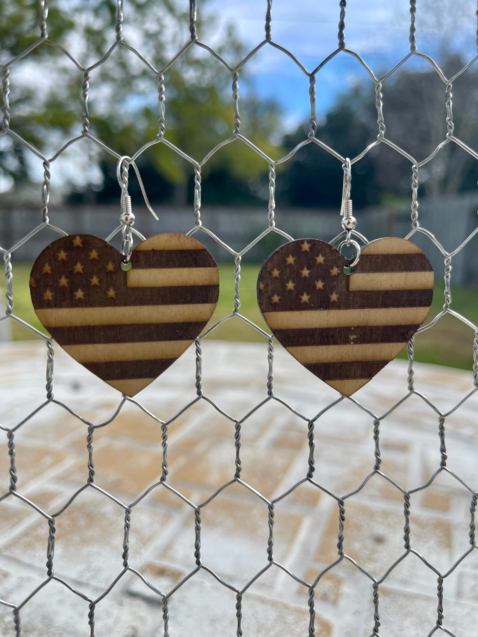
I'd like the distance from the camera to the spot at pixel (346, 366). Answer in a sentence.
Looking through the camera, the spot at pixel (346, 366) is about 22.5 centimetres away.

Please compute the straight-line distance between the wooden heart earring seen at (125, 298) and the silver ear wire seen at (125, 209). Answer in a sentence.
The real-world distance between the wooden heart earring seen at (125, 298) and the silver ear wire seen at (125, 209) is approximately 2.4 centimetres.

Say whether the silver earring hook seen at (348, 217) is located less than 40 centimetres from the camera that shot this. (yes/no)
Yes

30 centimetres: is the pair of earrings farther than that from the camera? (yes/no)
No

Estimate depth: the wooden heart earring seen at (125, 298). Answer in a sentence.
The estimated depth of the wooden heart earring seen at (125, 298) from the camera is 21.2 centimetres.

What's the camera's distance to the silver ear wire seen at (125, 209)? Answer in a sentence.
From where the picture was taken, the silver ear wire seen at (125, 209) is about 20.8 centimetres away.

